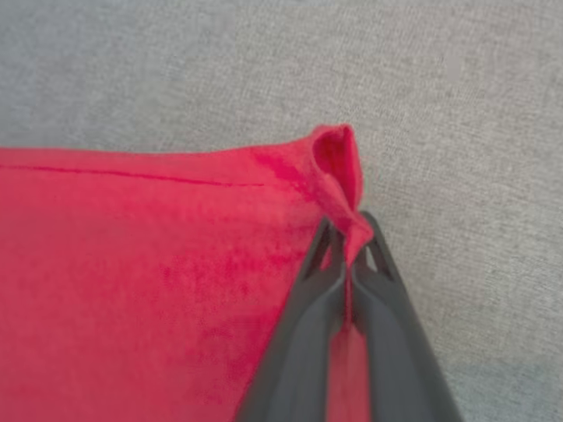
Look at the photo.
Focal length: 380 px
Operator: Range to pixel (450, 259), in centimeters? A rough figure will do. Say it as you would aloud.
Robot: sixteen centimetres
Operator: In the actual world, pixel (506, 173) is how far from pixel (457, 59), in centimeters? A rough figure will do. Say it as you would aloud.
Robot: six centimetres
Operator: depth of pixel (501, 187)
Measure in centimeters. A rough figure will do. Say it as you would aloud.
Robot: sixteen centimetres
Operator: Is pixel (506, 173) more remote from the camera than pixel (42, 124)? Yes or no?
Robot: no
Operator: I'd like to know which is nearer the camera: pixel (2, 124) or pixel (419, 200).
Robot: pixel (419, 200)
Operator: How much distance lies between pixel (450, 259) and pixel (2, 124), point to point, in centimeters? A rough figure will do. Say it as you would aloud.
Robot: twenty-four centimetres
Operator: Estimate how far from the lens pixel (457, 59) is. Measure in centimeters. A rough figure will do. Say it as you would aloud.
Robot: seventeen centimetres
